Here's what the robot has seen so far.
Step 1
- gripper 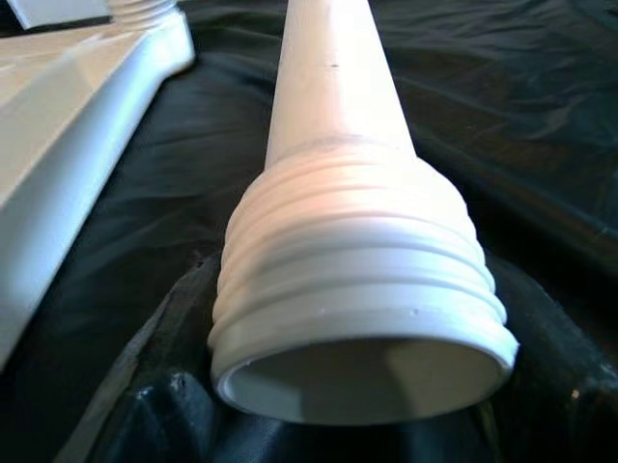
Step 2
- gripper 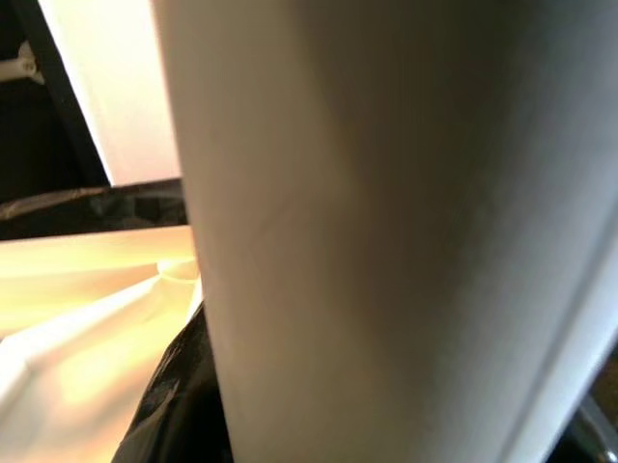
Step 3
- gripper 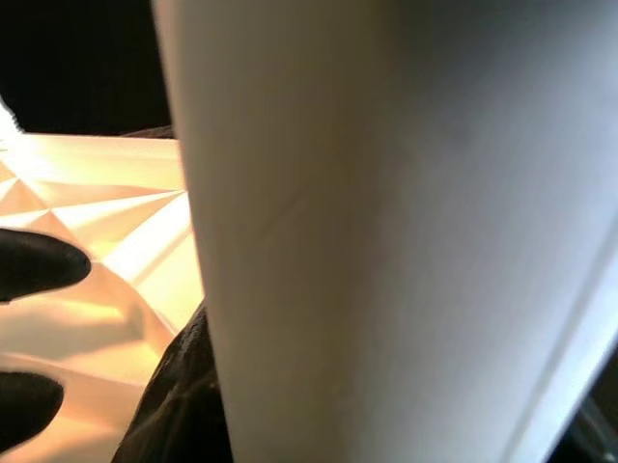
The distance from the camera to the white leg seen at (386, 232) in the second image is 5.1cm.
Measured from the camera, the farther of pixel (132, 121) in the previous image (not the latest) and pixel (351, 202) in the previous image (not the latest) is pixel (132, 121) in the previous image (not the latest).
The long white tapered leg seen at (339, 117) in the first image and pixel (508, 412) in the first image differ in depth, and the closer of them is pixel (508, 412) in the first image.
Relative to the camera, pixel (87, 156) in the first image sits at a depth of 18.4cm.
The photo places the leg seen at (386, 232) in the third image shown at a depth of 5.2cm.
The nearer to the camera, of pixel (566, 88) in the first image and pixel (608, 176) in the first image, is pixel (608, 176) in the first image.
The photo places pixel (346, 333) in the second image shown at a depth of 5.7cm.
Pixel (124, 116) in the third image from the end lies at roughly 22.3cm from the camera.
